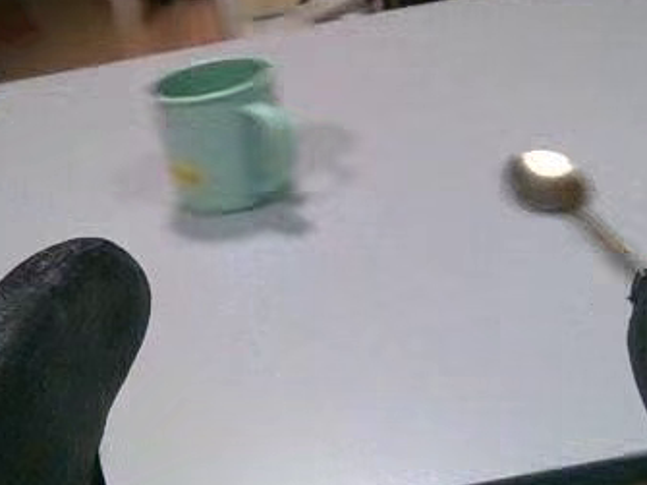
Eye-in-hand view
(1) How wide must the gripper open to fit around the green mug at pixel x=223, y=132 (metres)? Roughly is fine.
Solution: Maybe 0.07 m.
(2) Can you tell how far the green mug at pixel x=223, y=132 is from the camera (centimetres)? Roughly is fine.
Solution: 43 cm from the camera.
